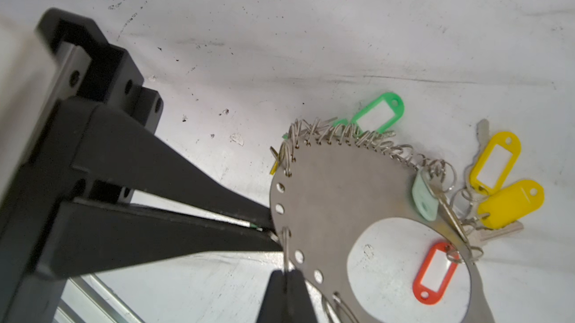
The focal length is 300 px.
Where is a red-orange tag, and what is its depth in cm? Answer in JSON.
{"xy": [429, 295], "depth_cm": 23.3}
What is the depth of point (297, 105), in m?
0.250
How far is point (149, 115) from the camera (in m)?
0.143
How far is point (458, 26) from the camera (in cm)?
23.1
